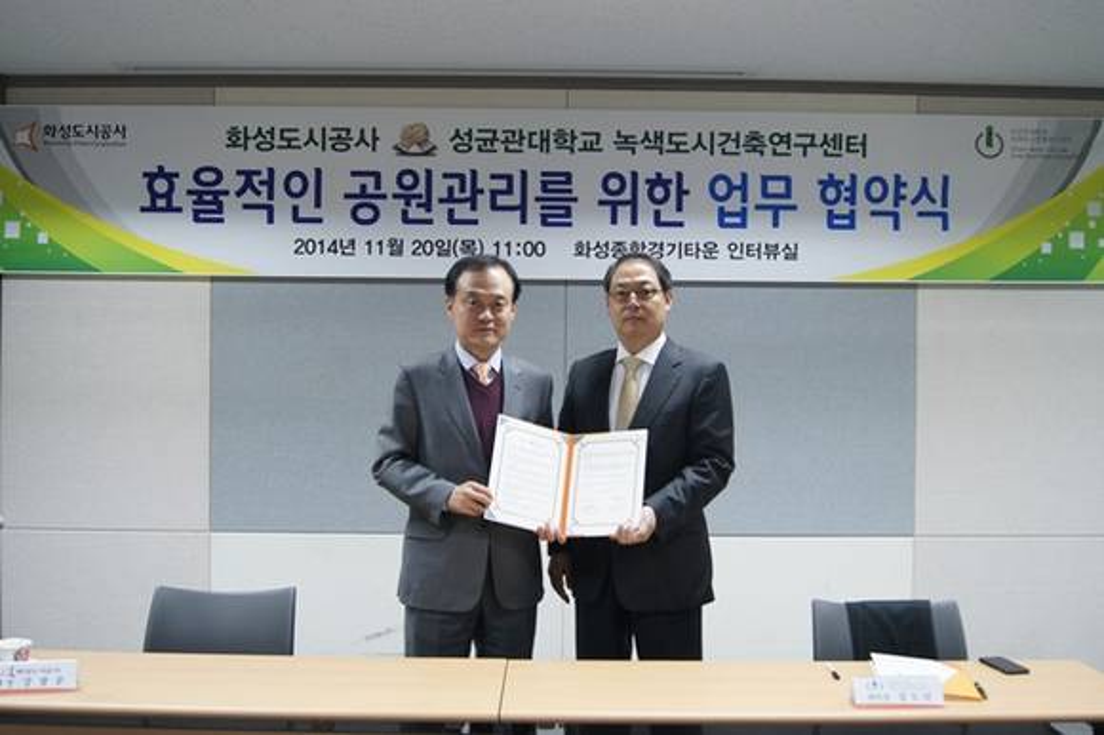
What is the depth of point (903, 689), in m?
2.193
